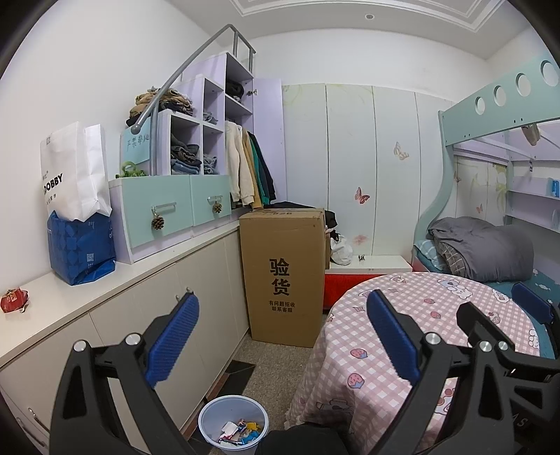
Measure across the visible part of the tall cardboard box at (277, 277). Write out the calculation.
Physical size ~ 44.4 cm
Edges: (244, 278), (323, 277)
Size in the image = sqrt((323 - 244)**2 + (278 - 277)**2) = 79 px
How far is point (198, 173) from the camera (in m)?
0.966
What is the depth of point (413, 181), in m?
1.476
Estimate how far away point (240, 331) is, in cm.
119.3
